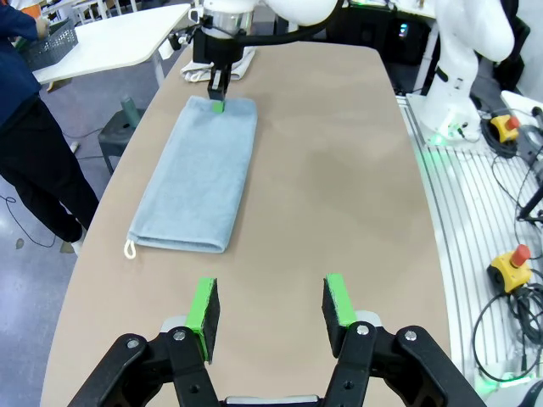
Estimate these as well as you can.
How far away from the viewer does the spot at pixel <488, 96> sit? Tell me briefly. -> Around 230.4 centimeters.
distance from camera to the spot at pixel <407, 293>? Tell me briefly. -> Roughly 40.8 centimeters from the viewpoint.
Who's farther from the camera here, the spot at pixel <60, 359> or the spot at pixel <168, 136>? Answer in a sentence. -> The spot at pixel <168, 136> is farther.
How far is the spot at pixel <111, 114> from me, looking through this camera? Tell me briefly. -> Depth: 213.7 centimeters.
Find the distance between the spot at pixel <517, 326> and the camera. Answer in a sentence. -> The camera is 47.8 centimeters from the spot at pixel <517, 326>.
Distance of the spot at pixel <288, 272> from the lens? Tell me briefly. -> About 43.7 centimeters.
Compute the norm of the vector from the spot at pixel <111, 114> to the spot at pixel <517, 326>. Tell me briefly. -> Roughly 264.7 centimeters.
